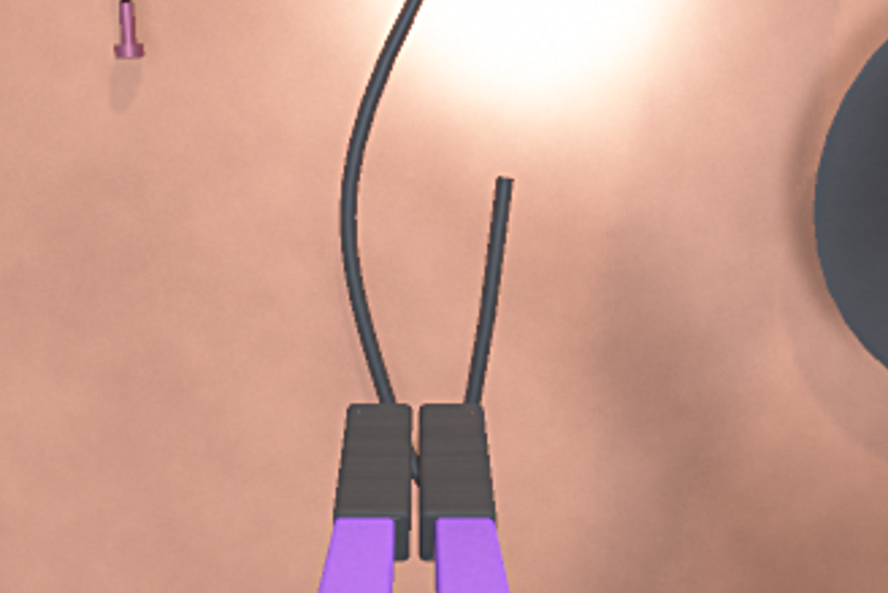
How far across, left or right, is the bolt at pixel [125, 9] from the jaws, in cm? left 9.5
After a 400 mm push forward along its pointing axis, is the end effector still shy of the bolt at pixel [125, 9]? No
